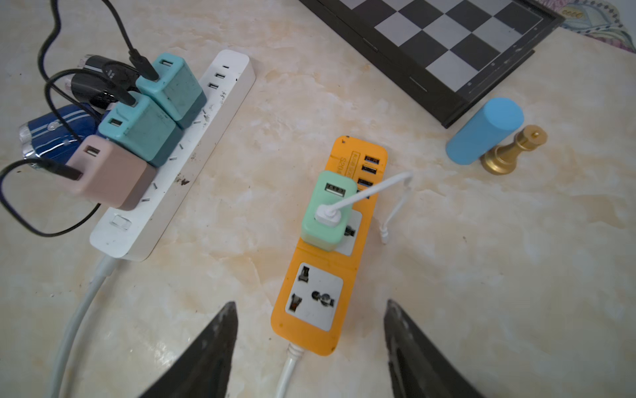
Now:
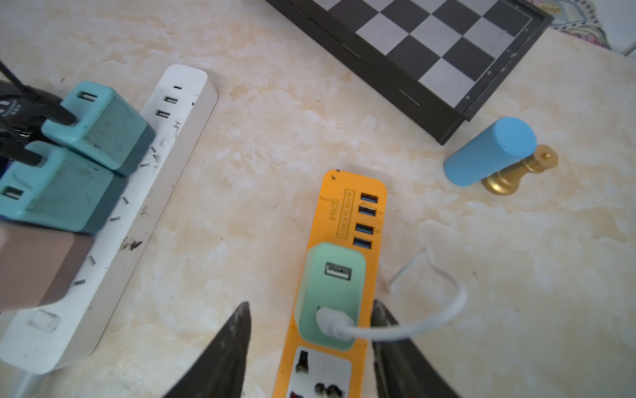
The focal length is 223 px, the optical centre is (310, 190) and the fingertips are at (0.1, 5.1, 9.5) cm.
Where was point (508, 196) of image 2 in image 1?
[504, 176]
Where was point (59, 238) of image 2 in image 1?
[138, 162]
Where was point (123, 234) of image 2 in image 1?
[178, 171]
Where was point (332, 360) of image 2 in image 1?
[328, 276]
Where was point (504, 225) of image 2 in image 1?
[498, 201]
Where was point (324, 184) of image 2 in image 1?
[335, 146]
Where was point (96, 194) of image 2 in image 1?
[164, 136]
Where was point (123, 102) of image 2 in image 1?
[189, 70]
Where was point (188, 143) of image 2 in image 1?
[230, 112]
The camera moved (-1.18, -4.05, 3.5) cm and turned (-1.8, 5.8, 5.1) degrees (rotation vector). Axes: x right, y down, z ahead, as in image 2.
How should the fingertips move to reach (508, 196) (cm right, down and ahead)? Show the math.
In image 1: (504, 176)
Lens distortion: small
Without the rotation = (504, 176) rotated by (1.8, -5.8, -5.1) degrees = (466, 155)
Parallax in x = 466 - 508 = -42 px
Pixels from centre = 466 - 310 = 156 px
Depth = (focal length · move right - pixels from centre · move ahead) / parallax = (223 · (-1.18) - 156 · 3.5) / (-42) = (-263.14 - 546) / (-42) = -809.14 / (-42) = 19.3 cm
Right of the camera = (x - centre x) · depth / focal length = (508 - 310) · 19.3 / 223 = 17.1 cm
Down from the camera = (y - centre y) · depth / focal length = (196 - 190) · 19.3 / 223 = 0.5 cm
Offset = (right, down, depth) - fingertips = (17.1, 0.5, 19.3) - (0.1, 5.1, 9.5) = (17.0, -4.6, 9.8) cm
Between the fingers? no
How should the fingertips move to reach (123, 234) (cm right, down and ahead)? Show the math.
In image 1: (178, 171)
Lens distortion: small
Without the rotation = (178, 171) rotated by (1.8, -5.8, -5.1) degrees = (143, 176)
Parallax in y = 176 - 234 = -58 px
Pixels from centre = 176 - 190 = -14 px
Depth = (focal length · move down - pixels from centre · move ahead) / parallax = (223 · (-4.05) - (-14) · 3.5) / (-58) = (-903.15 - (-49)) / (-58) = -854.15 / (-58) = 14.7 cm
Right of the camera ≈ -12.4 cm
Down from the camera ≈ 2.7 cm
Offset = (right, down, depth) - fingertips = (-12.4, 2.7, 14.7) - (0.1, 5.1, 9.5) = (-12.5, -2.4, 5.2) cm
Between the fingers? no
